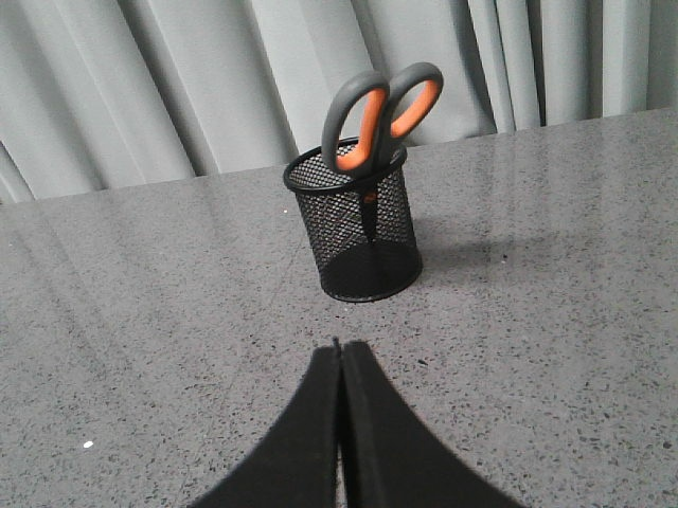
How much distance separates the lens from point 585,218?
40.3cm

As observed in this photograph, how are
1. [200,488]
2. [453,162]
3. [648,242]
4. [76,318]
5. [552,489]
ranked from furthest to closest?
[453,162] → [76,318] → [648,242] → [200,488] → [552,489]

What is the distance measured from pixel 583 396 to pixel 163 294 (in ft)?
1.113

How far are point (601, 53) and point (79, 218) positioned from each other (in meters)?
0.653

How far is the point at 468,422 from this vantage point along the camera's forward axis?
0.881 ft

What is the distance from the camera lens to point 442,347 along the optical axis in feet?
1.047

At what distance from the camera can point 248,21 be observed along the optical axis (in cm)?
62.7

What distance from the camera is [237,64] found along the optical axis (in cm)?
63.4

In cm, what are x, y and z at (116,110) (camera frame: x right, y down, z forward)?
(-29.3, -17.1, 67.5)

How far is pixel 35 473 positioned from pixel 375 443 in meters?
0.317

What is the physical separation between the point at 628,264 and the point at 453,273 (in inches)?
4.46

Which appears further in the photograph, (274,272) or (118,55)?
(118,55)

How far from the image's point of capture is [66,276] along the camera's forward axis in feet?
1.752

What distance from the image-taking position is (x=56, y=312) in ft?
1.546

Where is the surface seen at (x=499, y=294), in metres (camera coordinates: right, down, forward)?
(0.105, 0.035, 0.350)

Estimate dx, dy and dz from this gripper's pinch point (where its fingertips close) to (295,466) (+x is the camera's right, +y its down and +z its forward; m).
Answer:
(-0.007, -0.002, -0.048)

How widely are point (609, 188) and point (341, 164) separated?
254mm

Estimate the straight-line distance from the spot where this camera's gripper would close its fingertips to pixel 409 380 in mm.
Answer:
195

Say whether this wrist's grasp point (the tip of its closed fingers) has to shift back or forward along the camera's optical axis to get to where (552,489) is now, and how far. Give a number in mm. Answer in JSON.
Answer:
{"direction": "forward", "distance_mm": 112}

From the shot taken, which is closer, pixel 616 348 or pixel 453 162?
pixel 616 348

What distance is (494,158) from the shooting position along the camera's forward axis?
53.5 cm

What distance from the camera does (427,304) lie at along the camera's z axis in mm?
359

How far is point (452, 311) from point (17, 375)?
1.088 ft

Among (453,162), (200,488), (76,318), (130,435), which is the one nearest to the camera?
(200,488)

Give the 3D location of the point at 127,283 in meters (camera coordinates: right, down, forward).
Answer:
(-0.203, 0.038, 0.491)

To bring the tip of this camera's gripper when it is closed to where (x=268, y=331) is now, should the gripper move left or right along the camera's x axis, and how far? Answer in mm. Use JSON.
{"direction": "left", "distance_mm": 54}

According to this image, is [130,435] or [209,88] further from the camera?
[209,88]
